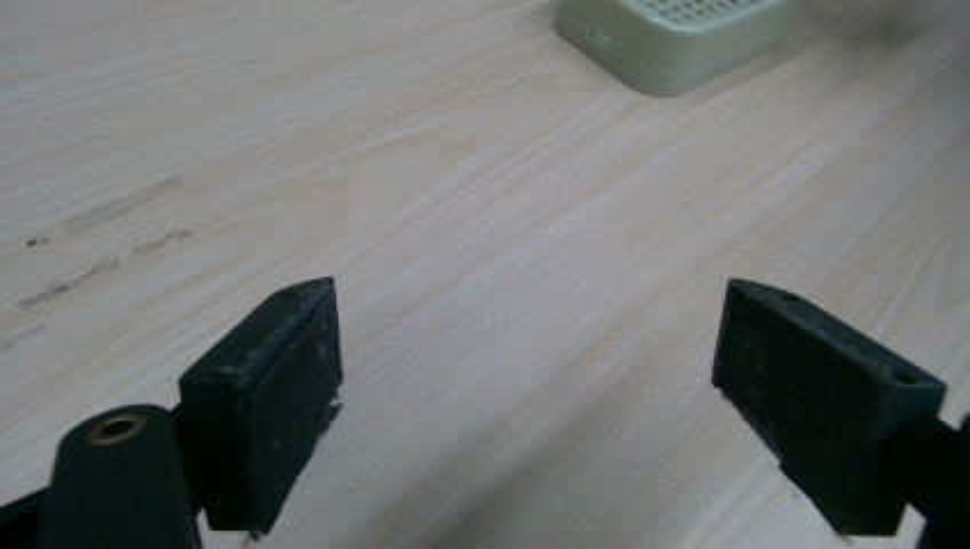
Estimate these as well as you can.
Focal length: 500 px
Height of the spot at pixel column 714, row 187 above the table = 0 millimeters.
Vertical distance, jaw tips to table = 49 millimeters.
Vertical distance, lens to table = 144 millimeters.
